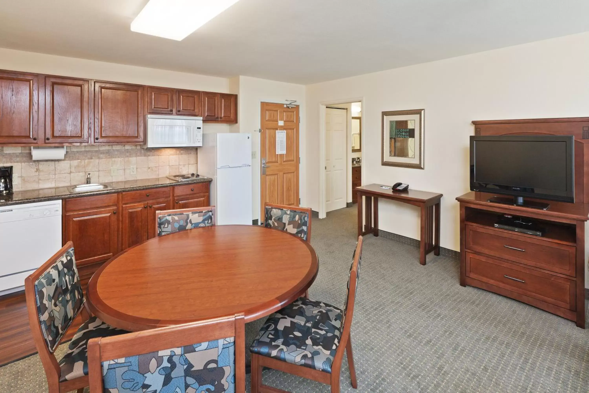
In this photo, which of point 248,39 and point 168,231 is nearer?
point 168,231

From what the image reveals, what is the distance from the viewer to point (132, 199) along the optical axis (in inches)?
149

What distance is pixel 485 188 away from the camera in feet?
10.6

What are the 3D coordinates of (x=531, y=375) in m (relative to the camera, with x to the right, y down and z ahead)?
(1.51, 1.14, 2.00)

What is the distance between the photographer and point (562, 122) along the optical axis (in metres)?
3.02

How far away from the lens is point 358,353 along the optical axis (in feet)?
7.26

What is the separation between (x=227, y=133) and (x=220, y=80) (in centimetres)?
112

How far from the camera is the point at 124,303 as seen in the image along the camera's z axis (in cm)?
141

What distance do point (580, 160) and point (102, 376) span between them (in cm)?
390

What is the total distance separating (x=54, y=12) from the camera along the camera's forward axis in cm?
245

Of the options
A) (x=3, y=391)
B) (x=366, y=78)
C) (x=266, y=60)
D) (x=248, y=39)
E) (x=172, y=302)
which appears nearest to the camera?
(x=172, y=302)

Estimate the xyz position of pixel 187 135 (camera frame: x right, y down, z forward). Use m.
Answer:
(-1.51, -0.87, 4.43)

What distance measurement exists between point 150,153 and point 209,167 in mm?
826

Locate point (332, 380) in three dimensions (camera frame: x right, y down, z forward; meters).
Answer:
(0.18, 0.87, 1.49)

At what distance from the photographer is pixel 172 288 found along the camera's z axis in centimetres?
155

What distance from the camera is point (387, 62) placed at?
4043mm

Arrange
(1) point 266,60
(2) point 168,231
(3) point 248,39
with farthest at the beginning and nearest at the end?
(1) point 266,60
(3) point 248,39
(2) point 168,231

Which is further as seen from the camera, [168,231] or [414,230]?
[414,230]

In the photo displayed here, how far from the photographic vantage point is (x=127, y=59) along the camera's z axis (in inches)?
151

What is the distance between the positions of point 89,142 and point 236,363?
3.66 metres

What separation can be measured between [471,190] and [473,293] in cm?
106

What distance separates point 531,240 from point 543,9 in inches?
72.9

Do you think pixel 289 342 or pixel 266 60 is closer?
pixel 289 342
